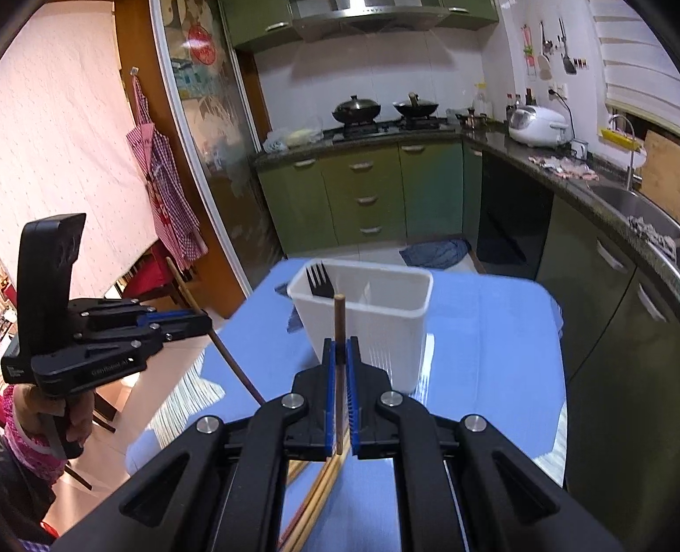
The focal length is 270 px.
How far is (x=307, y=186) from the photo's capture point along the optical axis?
62.91 inches

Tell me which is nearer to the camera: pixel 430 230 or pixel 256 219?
pixel 256 219

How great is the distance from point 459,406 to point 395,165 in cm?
145.7

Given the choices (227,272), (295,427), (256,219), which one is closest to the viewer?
(295,427)

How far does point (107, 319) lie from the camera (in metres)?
0.154

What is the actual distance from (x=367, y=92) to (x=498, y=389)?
6.637 ft

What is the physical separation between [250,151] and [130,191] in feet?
2.811

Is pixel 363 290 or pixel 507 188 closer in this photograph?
pixel 363 290

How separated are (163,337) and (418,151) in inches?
62.29

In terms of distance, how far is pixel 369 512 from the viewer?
20.5 centimetres

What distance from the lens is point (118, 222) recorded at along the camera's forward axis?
82.3 centimetres

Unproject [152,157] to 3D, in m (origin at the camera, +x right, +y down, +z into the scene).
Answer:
(-0.828, -0.537, 0.905)

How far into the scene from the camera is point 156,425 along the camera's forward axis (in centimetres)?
31.9

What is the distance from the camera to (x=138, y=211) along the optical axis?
0.942 metres

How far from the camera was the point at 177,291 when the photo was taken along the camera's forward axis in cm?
133.0

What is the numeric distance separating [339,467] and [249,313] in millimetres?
345

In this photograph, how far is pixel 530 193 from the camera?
77.6 centimetres

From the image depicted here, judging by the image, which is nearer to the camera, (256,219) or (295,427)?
(295,427)

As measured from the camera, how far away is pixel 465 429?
6.1 cm

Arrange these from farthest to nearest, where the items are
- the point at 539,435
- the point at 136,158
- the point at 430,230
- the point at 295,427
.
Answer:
1. the point at 430,230
2. the point at 136,158
3. the point at 539,435
4. the point at 295,427

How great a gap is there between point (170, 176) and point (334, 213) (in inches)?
40.53

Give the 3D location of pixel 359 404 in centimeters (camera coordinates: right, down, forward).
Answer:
(0.6, 4.1, 7.9)

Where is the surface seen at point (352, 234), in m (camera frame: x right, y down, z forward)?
(0.086, -0.278, 1.811)
